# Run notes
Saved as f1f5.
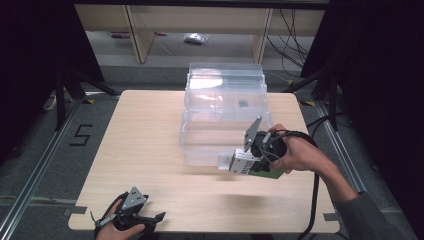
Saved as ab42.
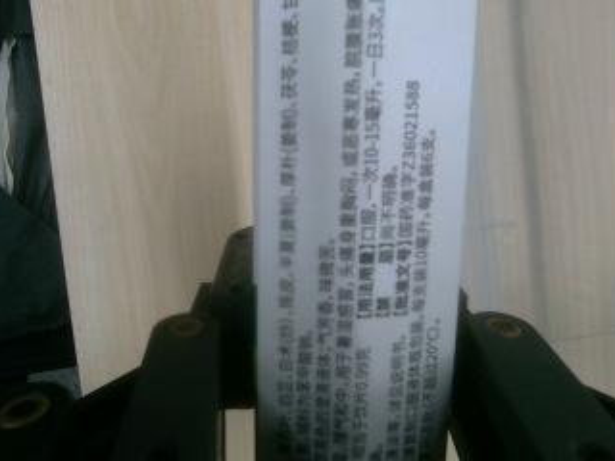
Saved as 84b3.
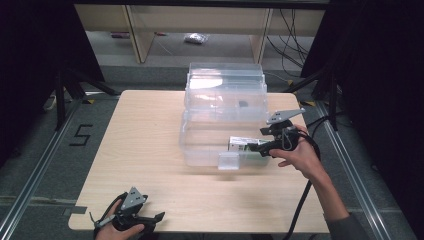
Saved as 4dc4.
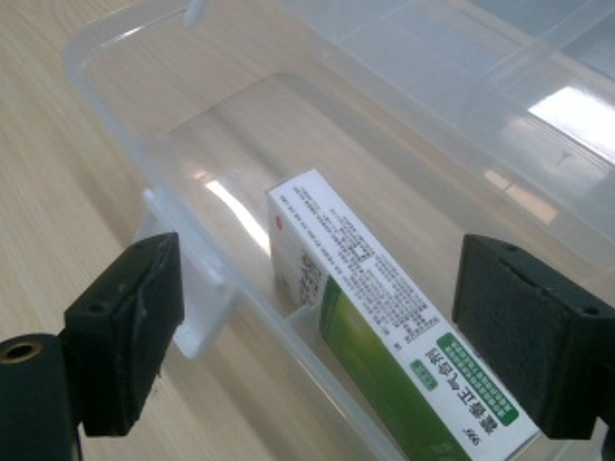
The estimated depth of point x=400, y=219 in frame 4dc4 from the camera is 303 millimeters.
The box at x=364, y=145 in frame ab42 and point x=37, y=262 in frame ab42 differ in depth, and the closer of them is the box at x=364, y=145 in frame ab42.
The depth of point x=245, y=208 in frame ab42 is 262 millimeters.
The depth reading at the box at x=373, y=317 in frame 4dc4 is 166 millimeters.
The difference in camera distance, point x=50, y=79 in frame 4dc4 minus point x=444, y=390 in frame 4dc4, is 211 millimeters.
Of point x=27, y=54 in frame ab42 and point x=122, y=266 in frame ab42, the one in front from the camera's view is point x=122, y=266 in frame ab42.
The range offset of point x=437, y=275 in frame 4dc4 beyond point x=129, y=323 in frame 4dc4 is 215 millimeters.
